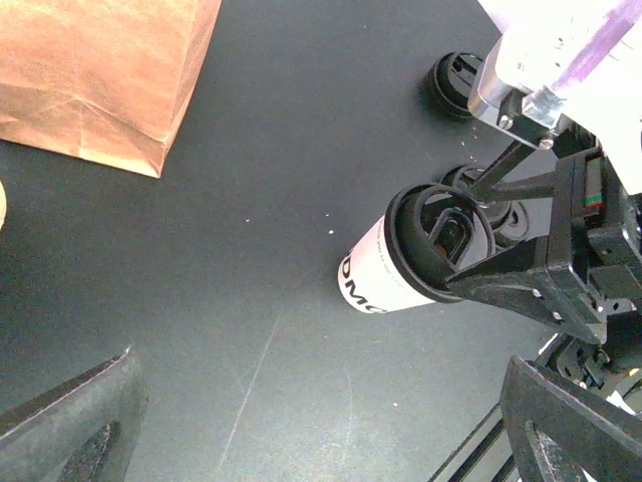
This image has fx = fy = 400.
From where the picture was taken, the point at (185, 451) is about 26.5 cm away.
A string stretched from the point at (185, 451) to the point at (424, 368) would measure 21.4 cm.
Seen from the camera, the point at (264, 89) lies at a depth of 40.6 cm.
